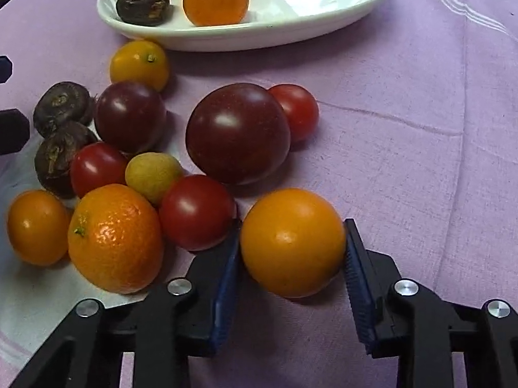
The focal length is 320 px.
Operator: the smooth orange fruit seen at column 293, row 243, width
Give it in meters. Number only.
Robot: 0.036
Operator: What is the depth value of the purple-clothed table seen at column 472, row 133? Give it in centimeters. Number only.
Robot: 15.9
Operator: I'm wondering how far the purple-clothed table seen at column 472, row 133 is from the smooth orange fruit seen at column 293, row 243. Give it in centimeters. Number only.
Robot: 12.6
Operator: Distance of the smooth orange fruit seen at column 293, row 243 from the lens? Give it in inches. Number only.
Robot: 3.7
